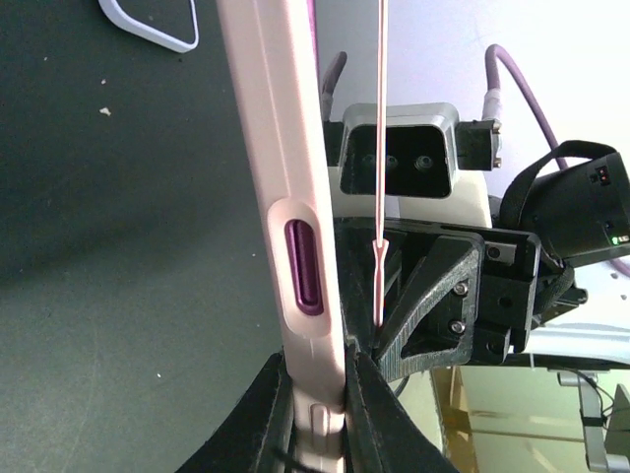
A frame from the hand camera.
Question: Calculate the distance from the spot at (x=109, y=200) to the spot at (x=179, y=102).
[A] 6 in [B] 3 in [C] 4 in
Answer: [C] 4 in

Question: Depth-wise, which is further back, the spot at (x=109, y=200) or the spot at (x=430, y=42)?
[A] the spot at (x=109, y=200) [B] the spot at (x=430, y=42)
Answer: [B] the spot at (x=430, y=42)

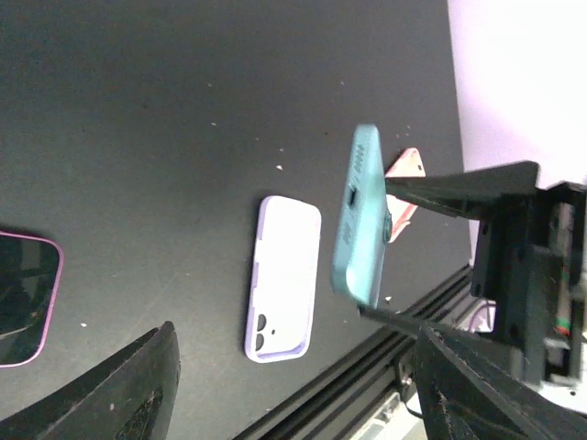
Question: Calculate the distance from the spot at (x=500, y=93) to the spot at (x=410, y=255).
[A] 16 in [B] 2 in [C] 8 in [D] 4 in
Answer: [A] 16 in

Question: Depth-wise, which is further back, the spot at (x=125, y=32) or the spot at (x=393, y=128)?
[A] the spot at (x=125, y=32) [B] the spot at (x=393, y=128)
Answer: [B] the spot at (x=393, y=128)

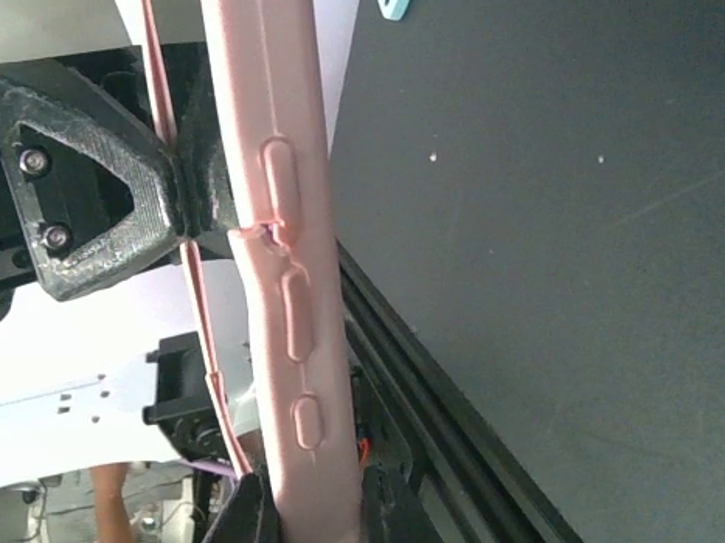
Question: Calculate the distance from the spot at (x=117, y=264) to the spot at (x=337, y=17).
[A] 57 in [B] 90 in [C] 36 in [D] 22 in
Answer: [D] 22 in

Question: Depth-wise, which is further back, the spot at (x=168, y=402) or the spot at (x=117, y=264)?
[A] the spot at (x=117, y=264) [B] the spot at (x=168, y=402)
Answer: [B] the spot at (x=168, y=402)

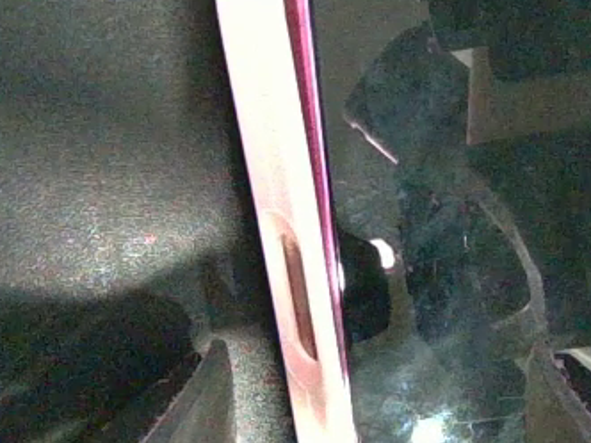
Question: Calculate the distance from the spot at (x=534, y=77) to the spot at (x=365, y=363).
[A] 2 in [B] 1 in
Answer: [A] 2 in

